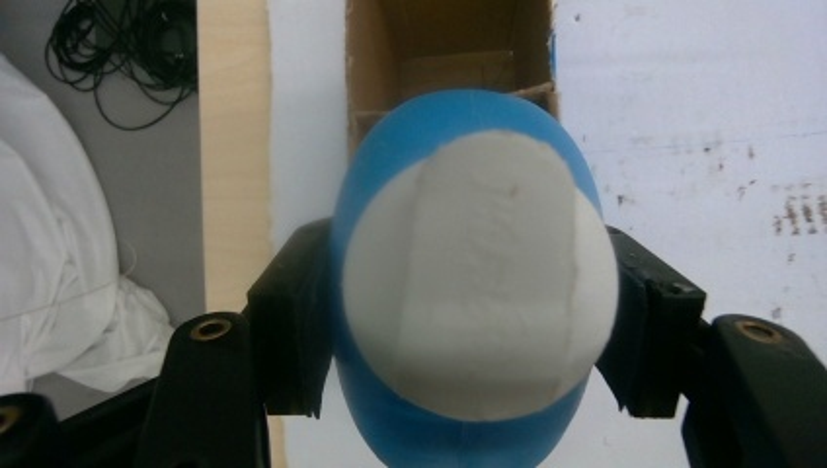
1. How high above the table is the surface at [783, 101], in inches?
About 0.0 inches
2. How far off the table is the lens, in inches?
About 14.5 inches
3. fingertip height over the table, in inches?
About 10.1 inches
